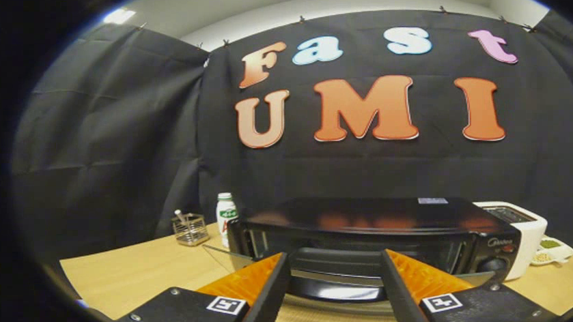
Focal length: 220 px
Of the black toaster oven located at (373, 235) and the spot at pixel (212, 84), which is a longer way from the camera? The spot at pixel (212, 84)
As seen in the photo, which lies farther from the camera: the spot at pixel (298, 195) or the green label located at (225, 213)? The spot at pixel (298, 195)
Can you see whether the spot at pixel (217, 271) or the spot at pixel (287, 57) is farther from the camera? The spot at pixel (287, 57)
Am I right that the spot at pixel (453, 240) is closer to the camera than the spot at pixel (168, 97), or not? Yes
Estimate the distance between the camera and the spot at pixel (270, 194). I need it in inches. 44.2 inches
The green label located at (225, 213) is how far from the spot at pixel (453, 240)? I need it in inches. 23.2 inches
